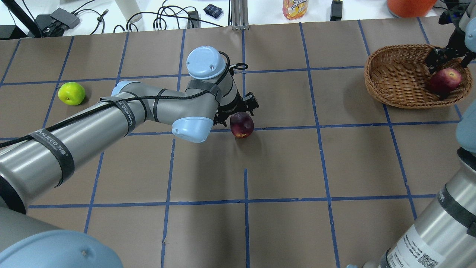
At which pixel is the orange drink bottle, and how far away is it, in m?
(292, 10), 1.142 m
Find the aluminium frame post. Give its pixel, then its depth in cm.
(239, 15), 100.1 cm
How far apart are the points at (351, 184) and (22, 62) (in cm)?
134.2
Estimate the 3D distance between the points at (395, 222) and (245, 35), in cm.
83.0
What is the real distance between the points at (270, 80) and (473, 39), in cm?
55.8
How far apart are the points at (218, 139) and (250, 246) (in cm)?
34.7
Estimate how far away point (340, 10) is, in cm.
117.3
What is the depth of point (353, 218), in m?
0.746
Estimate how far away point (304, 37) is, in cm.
103.7
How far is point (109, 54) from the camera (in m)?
1.051
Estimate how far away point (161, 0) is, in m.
1.288
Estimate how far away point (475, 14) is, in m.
0.570
